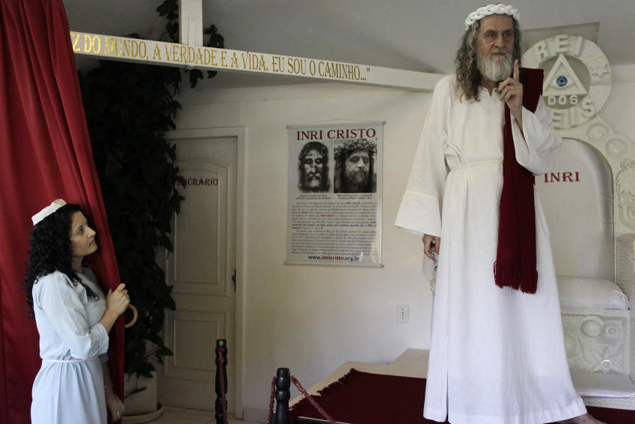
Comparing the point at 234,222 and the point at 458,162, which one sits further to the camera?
the point at 234,222

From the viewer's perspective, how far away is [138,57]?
10.4 ft

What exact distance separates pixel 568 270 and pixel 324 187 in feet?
5.75

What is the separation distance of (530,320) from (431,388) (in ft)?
1.59

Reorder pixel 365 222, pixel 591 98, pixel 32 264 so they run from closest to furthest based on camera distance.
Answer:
pixel 32 264 → pixel 591 98 → pixel 365 222

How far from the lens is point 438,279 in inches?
97.2

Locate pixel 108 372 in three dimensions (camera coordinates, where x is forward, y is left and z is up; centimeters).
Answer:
(248, 89, -68)

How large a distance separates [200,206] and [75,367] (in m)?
2.65

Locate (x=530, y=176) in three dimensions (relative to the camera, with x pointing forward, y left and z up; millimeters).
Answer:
(2434, -880, 147)

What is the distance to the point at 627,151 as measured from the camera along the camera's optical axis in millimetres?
3570

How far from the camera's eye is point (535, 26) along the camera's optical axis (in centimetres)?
368

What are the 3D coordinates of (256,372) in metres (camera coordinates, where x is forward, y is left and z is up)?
(4.50, 0.47, -1.23)

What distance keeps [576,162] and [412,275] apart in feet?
4.23

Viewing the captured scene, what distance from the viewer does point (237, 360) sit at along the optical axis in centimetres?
454

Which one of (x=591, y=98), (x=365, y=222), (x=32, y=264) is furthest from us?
(x=365, y=222)

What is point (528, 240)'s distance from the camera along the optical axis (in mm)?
2341

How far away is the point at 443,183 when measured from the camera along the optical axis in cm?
261

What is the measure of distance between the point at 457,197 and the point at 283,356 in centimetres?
245

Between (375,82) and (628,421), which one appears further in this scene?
(375,82)

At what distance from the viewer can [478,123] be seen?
8.07 ft

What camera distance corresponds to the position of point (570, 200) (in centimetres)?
374

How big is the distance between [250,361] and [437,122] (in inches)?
106
